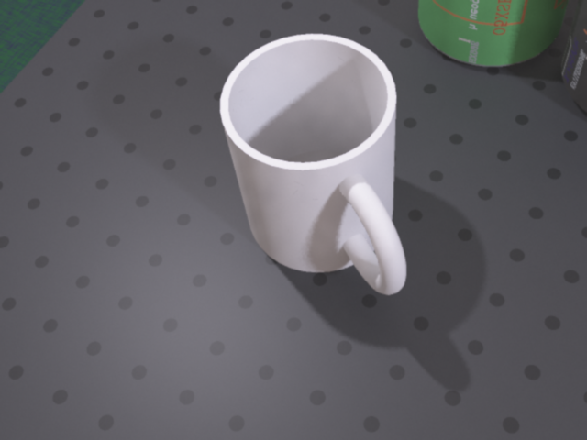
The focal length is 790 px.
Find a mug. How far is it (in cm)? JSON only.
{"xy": [316, 123], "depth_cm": 36.0}
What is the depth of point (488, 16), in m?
0.37
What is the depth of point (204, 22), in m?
0.44
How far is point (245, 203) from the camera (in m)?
0.34
